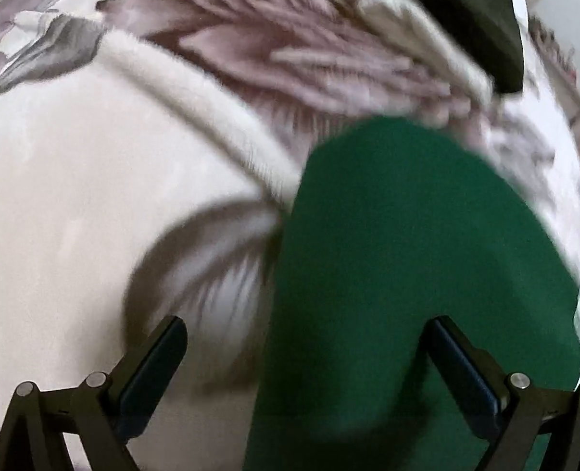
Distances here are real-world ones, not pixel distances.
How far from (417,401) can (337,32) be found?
361 millimetres

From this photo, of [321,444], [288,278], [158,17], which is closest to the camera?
[321,444]

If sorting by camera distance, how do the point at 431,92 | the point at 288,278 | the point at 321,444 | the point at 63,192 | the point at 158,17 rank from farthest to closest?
1. the point at 431,92
2. the point at 158,17
3. the point at 63,192
4. the point at 288,278
5. the point at 321,444

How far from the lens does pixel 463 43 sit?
282 mm

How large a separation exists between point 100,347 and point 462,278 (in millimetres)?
202

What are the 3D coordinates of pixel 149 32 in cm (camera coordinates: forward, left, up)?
(21.7, 13.9, 19.4)

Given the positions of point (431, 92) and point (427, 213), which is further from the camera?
point (431, 92)

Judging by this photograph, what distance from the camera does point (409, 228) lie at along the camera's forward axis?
12.5 centimetres

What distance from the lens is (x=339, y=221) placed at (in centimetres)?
12.7

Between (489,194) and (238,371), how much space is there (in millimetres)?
181

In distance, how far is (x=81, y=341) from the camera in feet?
0.471

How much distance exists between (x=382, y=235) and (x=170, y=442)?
0.174 m

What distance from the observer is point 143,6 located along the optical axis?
0.229 meters

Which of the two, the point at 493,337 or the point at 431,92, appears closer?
the point at 493,337

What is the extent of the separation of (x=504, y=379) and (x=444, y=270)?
63 millimetres

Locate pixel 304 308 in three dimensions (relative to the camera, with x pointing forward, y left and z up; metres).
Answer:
(0.113, -0.005, -0.028)

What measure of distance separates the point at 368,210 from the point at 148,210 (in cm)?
13.5

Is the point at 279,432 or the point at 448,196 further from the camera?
the point at 448,196

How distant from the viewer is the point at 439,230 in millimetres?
127

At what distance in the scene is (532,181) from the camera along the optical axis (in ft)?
1.108

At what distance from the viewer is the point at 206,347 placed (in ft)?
0.547

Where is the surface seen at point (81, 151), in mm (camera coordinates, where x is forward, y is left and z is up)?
(173, 153, 60)

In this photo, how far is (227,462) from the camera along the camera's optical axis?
148 millimetres
